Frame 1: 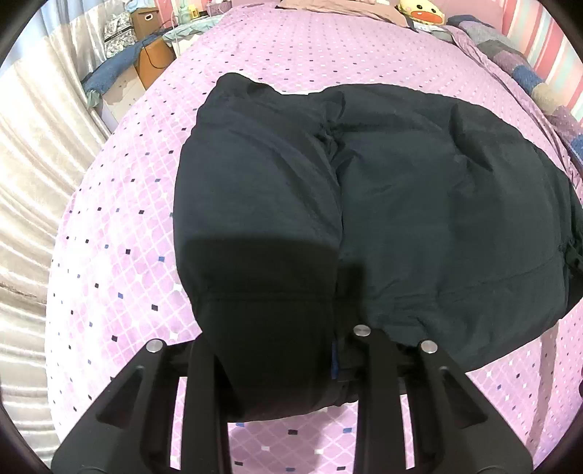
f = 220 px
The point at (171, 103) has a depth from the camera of 342 millimetres.
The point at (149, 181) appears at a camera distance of 260 millimetres.
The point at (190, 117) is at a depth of 311 millimetres.
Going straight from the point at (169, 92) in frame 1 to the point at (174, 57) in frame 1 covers 1204 millimetres.
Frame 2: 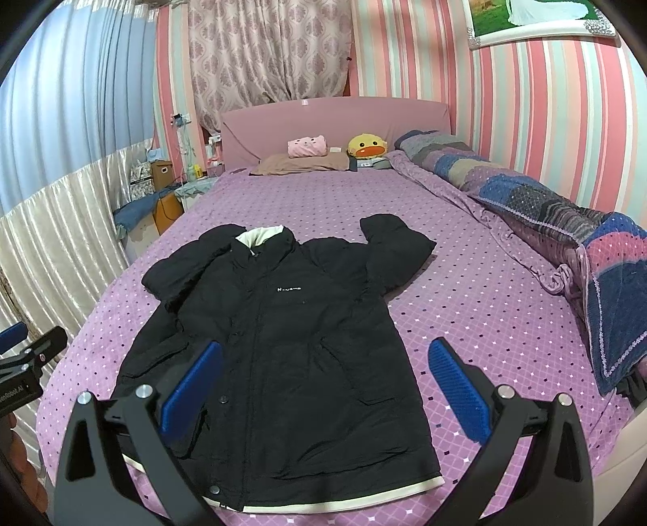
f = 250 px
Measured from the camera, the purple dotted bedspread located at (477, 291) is 512 millimetres away.
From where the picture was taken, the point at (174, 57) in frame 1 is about 1027 millimetres away.
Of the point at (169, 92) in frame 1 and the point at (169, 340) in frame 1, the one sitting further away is the point at (169, 92) in frame 1.
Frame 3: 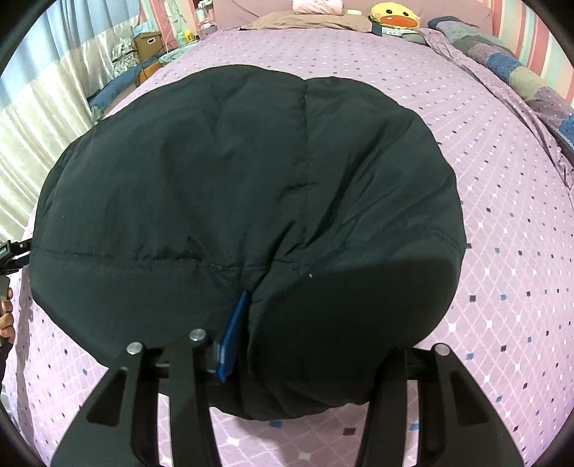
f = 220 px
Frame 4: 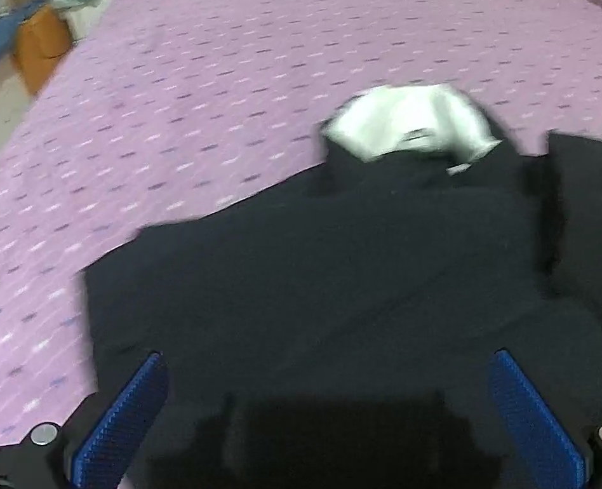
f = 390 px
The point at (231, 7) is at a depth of 608 millimetres.
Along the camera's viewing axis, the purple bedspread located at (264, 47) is 505 millimetres out.
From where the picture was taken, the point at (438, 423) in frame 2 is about 283 millimetres away.
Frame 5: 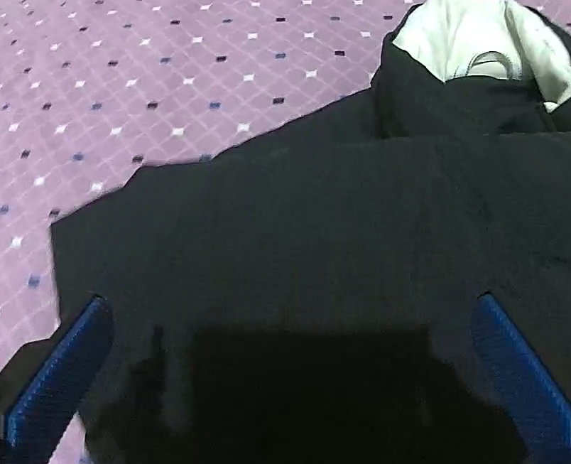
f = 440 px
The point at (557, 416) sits 68 millimetres from the camera.
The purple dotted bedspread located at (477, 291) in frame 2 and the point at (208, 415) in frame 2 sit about 615 millimetres from each other.
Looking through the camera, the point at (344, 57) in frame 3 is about 405 millimetres away.
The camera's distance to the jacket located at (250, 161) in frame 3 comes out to 138 millimetres.
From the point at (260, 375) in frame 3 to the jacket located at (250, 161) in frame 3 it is 122 millimetres.
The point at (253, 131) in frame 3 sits 144 millimetres from the camera.
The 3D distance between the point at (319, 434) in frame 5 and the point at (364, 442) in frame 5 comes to 17 millimetres.
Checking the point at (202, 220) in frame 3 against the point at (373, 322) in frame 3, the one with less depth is the point at (373, 322) in frame 3.
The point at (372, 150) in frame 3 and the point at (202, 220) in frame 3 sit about 114 millimetres from each other.
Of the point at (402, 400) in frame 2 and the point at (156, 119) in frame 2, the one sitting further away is the point at (156, 119) in frame 2.
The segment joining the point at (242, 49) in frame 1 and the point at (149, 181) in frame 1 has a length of 438 millimetres.
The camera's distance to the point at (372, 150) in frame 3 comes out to 124 millimetres.
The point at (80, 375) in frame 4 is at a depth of 260 millimetres.
